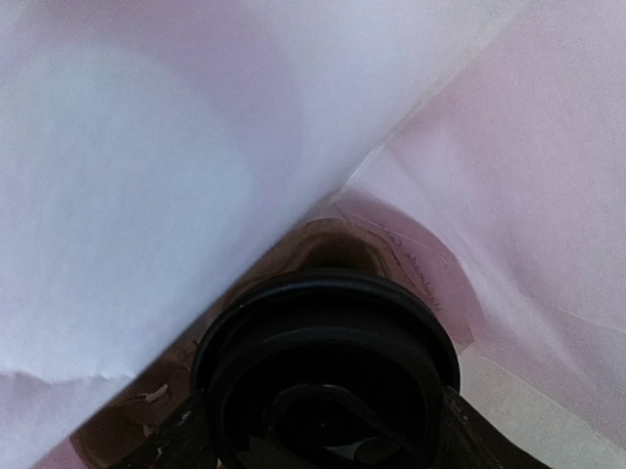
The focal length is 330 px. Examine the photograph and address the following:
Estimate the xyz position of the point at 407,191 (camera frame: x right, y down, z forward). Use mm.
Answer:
(53, -23, 189)

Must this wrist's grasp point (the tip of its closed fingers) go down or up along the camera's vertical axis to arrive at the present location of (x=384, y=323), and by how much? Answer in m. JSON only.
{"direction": "up", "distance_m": 0.031}

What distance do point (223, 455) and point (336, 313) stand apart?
57mm

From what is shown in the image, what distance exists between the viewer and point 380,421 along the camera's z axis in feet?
0.263

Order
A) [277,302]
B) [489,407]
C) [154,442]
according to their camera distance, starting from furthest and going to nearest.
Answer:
[489,407] > [277,302] > [154,442]

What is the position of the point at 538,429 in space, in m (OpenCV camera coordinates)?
(0.162, 0.145, 0.176)

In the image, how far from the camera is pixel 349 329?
7.6 cm

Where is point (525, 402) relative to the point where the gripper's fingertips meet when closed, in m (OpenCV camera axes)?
(0.144, 0.065, 0.087)

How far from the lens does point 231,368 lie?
7.6cm

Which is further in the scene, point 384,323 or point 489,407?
point 489,407

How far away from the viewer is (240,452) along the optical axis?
8.1 centimetres

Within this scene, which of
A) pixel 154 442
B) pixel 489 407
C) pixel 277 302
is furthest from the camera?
pixel 489 407

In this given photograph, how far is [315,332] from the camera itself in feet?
0.249

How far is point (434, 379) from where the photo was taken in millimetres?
78

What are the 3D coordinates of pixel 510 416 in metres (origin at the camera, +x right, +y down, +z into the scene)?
(0.134, 0.128, 0.178)

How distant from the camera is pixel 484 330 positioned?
184mm

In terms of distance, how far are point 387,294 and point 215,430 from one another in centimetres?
6.4

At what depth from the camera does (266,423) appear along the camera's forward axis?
82 mm

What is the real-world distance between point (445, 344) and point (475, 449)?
0.035 m

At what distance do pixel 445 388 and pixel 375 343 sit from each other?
32mm

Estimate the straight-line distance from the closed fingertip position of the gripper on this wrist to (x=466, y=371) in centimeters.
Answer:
13.1

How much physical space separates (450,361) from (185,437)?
3.18 inches

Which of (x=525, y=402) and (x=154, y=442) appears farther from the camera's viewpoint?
(x=525, y=402)

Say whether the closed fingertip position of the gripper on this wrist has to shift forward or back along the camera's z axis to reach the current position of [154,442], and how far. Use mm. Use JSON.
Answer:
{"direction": "back", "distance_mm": 31}

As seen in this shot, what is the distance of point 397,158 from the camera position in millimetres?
187

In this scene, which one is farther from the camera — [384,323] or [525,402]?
[525,402]
